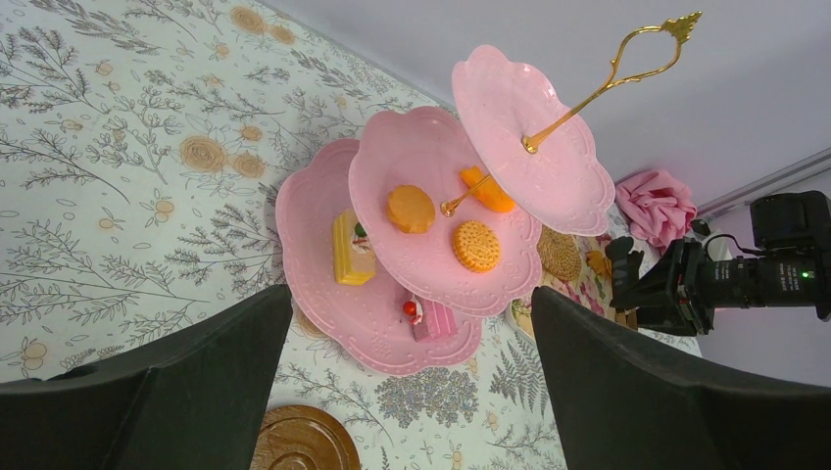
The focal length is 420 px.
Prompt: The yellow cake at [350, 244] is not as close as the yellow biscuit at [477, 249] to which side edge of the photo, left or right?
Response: Right

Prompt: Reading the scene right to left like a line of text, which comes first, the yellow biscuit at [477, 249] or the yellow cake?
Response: The yellow biscuit

